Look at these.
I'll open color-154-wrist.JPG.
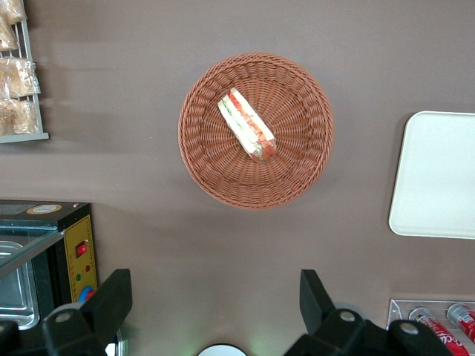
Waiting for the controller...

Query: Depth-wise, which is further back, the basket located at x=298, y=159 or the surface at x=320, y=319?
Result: the basket located at x=298, y=159
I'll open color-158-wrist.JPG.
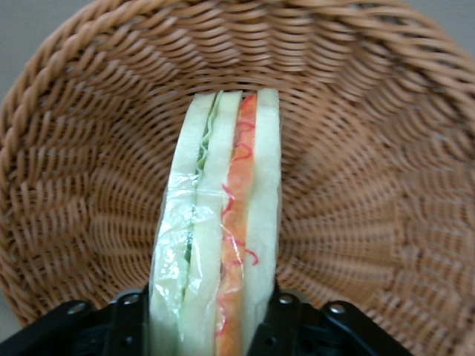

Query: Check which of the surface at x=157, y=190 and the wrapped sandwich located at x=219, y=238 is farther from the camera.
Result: the surface at x=157, y=190
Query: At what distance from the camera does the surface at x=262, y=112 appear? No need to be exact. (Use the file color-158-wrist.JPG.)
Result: 15 centimeters
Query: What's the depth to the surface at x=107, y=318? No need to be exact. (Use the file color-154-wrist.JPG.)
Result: 12 centimeters
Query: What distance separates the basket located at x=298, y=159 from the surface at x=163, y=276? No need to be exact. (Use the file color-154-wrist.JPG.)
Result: 41 centimeters
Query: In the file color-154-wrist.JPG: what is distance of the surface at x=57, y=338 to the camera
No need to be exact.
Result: 9 centimeters
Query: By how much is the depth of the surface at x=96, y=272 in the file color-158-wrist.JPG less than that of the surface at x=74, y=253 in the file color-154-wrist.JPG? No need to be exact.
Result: 36 centimeters
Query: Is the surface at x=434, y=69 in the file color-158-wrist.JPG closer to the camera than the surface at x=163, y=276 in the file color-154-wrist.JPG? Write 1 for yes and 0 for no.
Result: 1
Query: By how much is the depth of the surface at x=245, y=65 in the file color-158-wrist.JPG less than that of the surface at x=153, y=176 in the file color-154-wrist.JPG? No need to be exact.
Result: 46 centimeters
